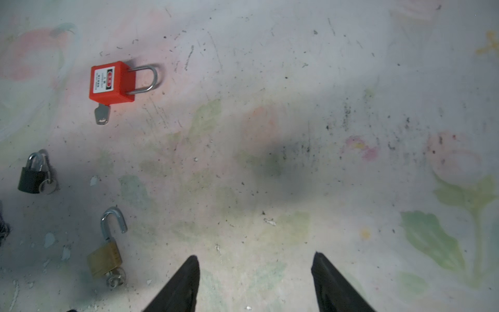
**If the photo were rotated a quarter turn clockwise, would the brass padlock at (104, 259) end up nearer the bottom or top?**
Top

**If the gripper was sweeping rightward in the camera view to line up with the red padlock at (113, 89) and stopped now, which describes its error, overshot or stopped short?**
Overshot

